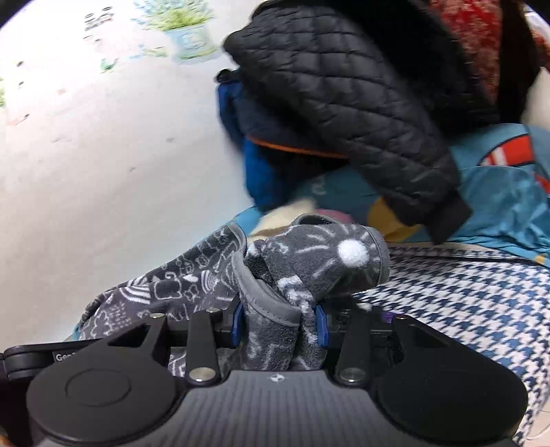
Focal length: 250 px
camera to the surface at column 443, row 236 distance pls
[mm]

262

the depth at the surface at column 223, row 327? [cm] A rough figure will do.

9

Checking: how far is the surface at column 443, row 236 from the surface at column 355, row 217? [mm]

236

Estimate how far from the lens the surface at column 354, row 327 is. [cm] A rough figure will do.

8

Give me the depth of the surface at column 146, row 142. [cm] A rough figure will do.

59

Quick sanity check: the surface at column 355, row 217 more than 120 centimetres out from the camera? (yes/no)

No.

